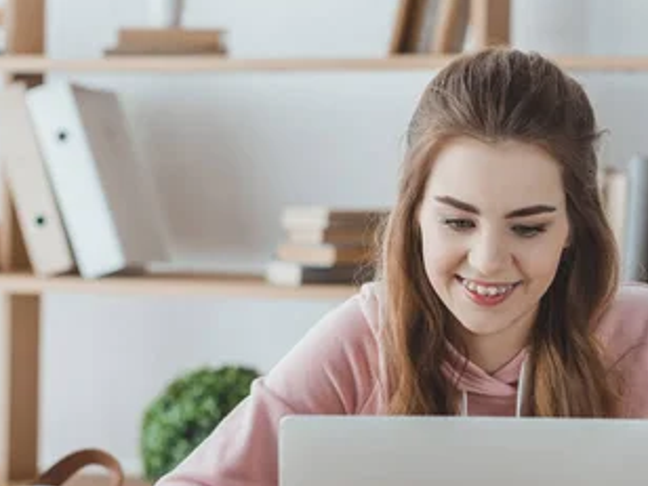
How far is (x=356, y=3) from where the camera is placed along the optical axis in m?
3.51

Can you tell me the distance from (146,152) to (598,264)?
2.05 m

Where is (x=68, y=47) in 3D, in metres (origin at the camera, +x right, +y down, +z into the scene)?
(-0.54, -0.41, 3.67)

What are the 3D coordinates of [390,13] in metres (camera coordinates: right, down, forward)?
(0.13, -0.46, 3.49)

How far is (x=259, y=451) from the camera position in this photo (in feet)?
5.48

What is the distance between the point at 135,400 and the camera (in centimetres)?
367

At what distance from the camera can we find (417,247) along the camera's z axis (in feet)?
5.50

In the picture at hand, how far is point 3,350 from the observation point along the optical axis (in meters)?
3.52

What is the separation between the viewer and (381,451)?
1294 millimetres

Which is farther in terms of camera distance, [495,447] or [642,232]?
[642,232]

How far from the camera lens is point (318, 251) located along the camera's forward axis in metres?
3.27

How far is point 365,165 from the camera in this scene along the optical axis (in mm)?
3508

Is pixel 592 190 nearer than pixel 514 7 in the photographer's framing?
Yes

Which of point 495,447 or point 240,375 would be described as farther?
point 240,375

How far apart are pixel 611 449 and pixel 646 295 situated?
0.50 metres

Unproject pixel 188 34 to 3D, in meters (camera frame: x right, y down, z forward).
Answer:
(-0.26, -0.40, 3.37)

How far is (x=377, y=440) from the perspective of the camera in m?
1.29

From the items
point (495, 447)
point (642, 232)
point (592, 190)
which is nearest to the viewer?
point (495, 447)

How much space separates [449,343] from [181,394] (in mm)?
1676

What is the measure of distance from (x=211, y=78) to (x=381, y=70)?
434mm

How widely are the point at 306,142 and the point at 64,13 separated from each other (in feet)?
1.97

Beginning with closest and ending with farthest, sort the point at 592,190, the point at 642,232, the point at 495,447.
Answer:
the point at 495,447 < the point at 592,190 < the point at 642,232

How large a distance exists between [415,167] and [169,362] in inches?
81.5
